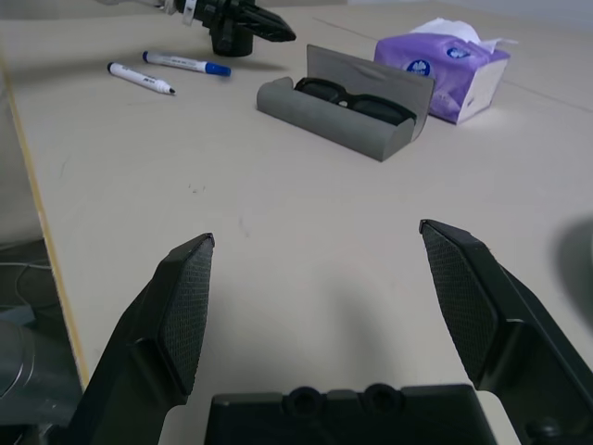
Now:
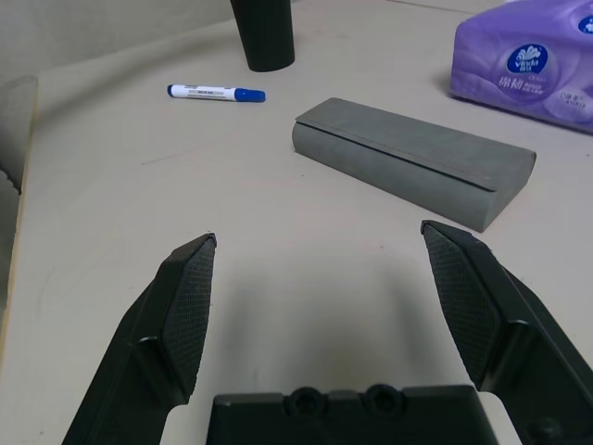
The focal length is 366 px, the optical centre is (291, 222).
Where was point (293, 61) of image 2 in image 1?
[250, 53]
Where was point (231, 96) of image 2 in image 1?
[201, 68]
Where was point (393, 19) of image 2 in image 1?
[329, 35]
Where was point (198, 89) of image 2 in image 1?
[172, 58]
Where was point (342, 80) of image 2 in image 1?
[291, 70]
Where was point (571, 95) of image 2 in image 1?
[441, 96]
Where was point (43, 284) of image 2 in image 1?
[67, 173]
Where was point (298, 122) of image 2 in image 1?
[266, 88]
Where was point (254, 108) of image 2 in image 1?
[222, 80]
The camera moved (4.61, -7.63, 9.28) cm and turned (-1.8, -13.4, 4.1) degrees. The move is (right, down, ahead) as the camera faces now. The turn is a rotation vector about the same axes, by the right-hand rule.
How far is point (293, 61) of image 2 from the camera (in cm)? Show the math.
Match in image 1: (250, 53)
Lens distortion: small
With the camera's turn undone = (250, 53) rotated by (1.8, 13.4, -4.1) degrees = (323, 40)
Disparity in x = 323 − 293 = 30 px
Pixels from centre = 323 − 291 = 32 px
Depth = (focal length × move right − pixels from centre × move ahead) ÷ disparity = (366 × 4.61 − 32 × 9.28) ÷ 30 = (1687.26 − 296.96) ÷ 30 = 1390.3 ÷ 30 = 46.3 cm
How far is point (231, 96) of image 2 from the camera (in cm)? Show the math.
Match in image 1: (201, 68)
Lens distortion: small
With the camera's turn undone = (201, 68) rotated by (1.8, 13.4, -4.1) degrees = (277, 63)
Disparity in x = 277 − 231 = 46 px
Pixels from centre = 277 − 291 = -14 px
Depth = (focal length × move right − pixels from centre × move ahead) ÷ disparity = (366 × 4.61 − (-14) × 9.28) ÷ 46 = (1687.26 − (-129.92)) ÷ 46 = 1817.18 ÷ 46 = 39.5 cm
